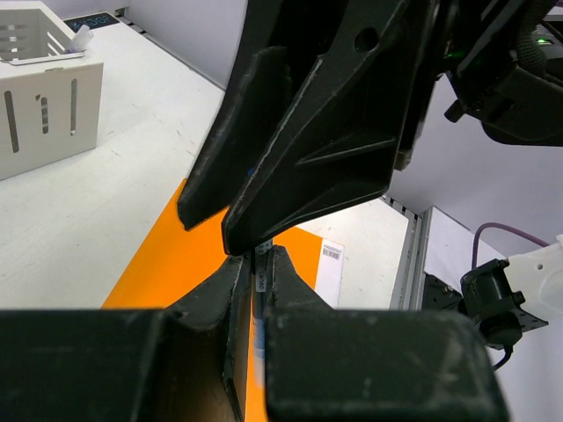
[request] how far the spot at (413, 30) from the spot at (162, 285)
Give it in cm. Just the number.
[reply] 34.2
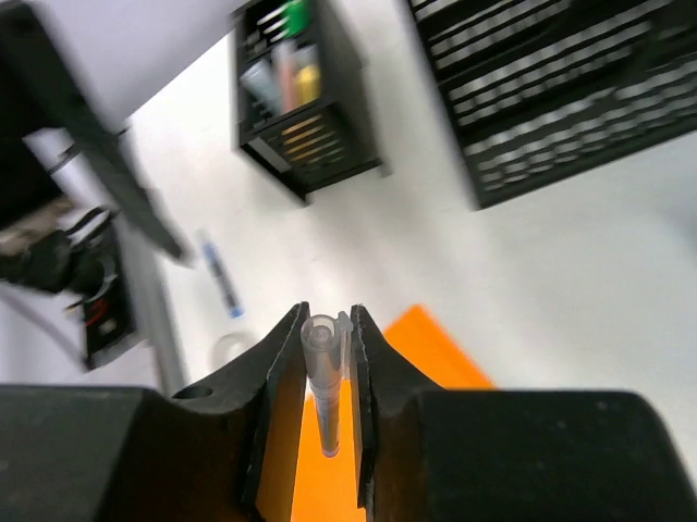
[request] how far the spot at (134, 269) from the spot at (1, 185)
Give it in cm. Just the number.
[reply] 42.1
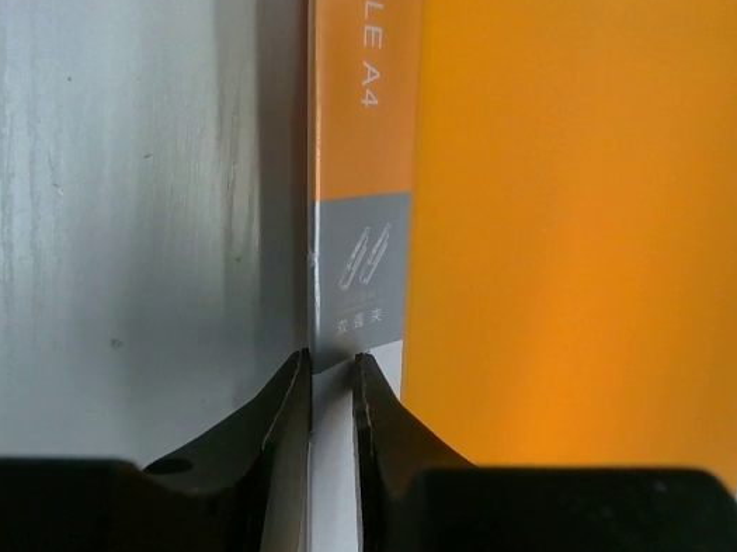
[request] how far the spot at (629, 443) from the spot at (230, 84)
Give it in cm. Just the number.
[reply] 20.7
